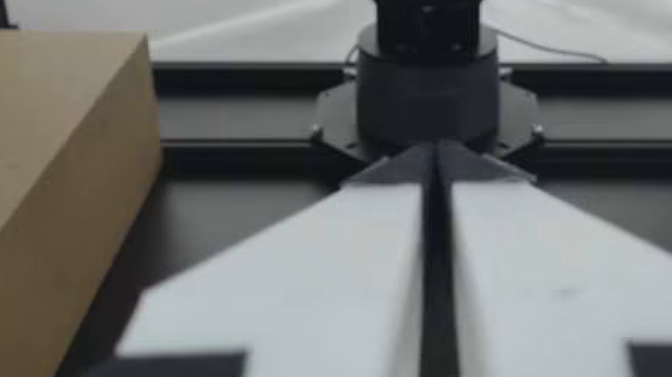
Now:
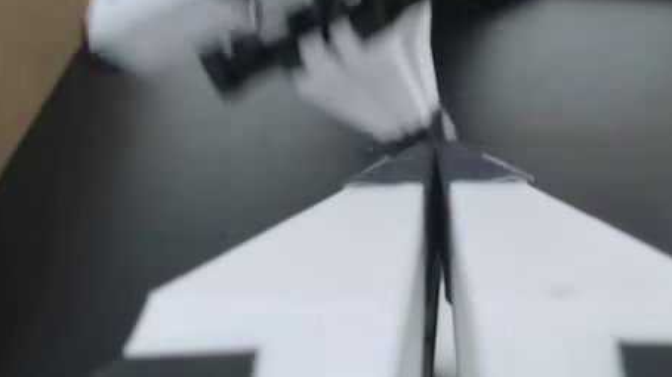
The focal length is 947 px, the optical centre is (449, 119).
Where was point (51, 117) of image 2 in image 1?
[88, 340]
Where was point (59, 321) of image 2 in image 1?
out of view
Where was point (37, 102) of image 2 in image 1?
[75, 327]
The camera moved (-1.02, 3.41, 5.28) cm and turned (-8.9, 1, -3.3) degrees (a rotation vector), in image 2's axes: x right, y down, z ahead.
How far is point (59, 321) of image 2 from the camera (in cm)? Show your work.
Match in image 1: out of view, so can't triangulate
Depth by eye ≈ 42.9 cm
